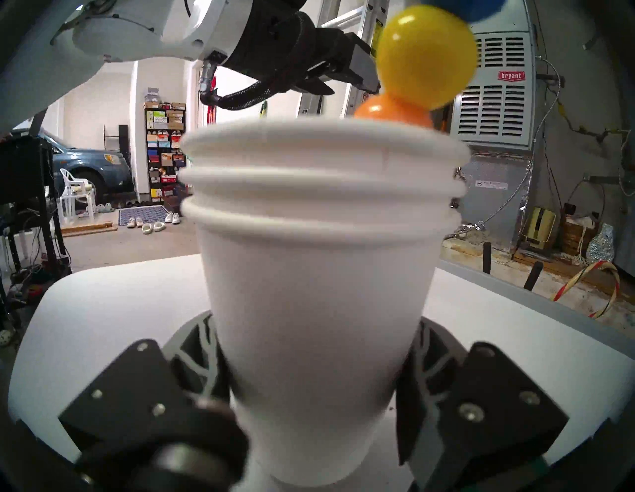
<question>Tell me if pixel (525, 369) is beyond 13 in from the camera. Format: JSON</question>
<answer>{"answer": false}</answer>
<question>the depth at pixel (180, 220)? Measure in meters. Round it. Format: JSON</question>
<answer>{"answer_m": 3.43}</answer>
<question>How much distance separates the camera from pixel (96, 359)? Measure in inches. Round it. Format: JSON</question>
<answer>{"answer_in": 5}</answer>
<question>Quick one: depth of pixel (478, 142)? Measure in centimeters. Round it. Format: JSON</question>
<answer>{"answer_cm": 95}</answer>
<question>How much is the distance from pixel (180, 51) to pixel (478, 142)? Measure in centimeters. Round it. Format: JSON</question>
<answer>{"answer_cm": 117}</answer>
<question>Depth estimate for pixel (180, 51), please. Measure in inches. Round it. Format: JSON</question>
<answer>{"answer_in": 6}</answer>
